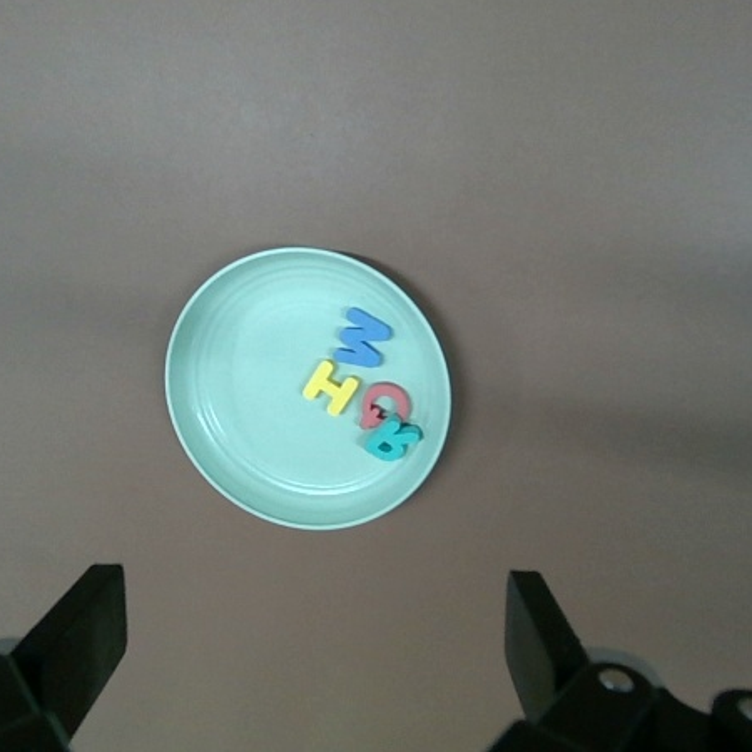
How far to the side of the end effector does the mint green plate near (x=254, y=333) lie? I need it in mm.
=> Roughly 63mm left.
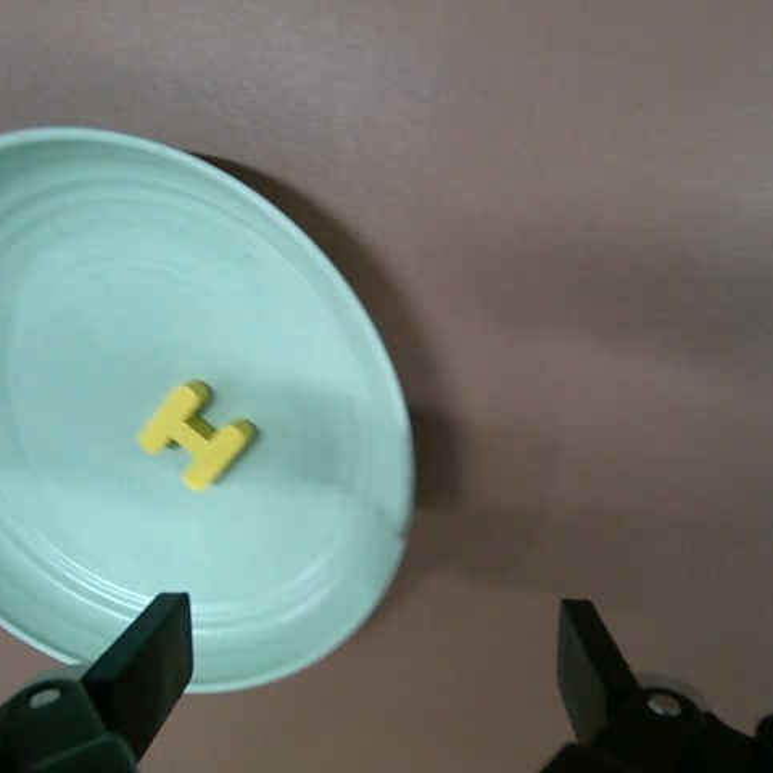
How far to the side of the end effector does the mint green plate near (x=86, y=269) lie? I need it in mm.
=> Roughly 102mm left.
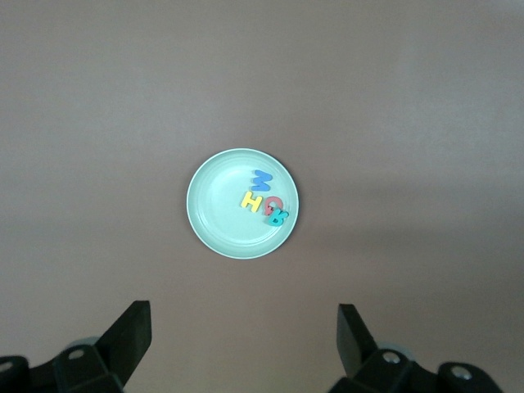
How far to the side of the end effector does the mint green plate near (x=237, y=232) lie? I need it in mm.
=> Roughly 40mm left.
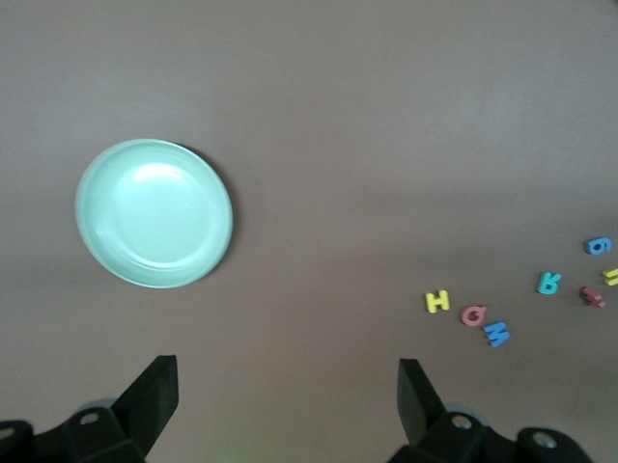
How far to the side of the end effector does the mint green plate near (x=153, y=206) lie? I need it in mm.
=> Roughly 208mm left.
